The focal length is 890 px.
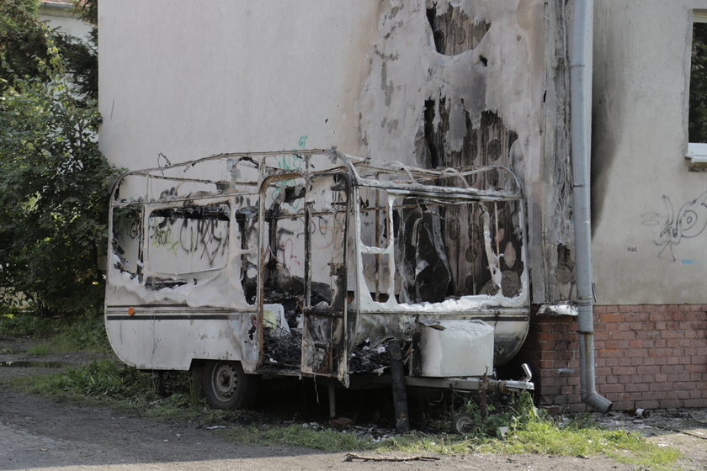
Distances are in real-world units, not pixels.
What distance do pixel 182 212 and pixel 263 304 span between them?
1.69m

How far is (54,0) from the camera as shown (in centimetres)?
2525

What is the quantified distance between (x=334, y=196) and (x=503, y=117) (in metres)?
1.83

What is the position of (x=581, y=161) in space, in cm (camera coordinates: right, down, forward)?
(214, -69, 839)

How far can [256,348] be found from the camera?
25.8 ft

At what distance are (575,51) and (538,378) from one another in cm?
308

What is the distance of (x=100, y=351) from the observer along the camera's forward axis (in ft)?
45.9

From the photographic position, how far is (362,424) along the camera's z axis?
7.88 meters

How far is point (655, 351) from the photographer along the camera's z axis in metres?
8.74

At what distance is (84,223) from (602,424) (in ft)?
31.2

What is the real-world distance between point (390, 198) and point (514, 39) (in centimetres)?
239

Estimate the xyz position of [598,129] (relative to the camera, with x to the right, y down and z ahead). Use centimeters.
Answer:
(238, -103, 868)

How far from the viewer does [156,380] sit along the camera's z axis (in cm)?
940

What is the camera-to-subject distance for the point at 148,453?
6617 millimetres

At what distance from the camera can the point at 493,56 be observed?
29.2ft

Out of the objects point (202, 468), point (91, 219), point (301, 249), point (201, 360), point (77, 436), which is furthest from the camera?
point (91, 219)

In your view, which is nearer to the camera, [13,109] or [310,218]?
[310,218]

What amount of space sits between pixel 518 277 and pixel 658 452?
2126 mm

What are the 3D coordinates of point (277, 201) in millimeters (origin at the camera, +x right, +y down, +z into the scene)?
(-836, -374, 9797)

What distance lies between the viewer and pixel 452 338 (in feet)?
24.0

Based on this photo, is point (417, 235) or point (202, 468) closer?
point (202, 468)

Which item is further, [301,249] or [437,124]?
[301,249]

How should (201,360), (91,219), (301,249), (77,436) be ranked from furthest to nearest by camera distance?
1. (91,219)
2. (301,249)
3. (201,360)
4. (77,436)
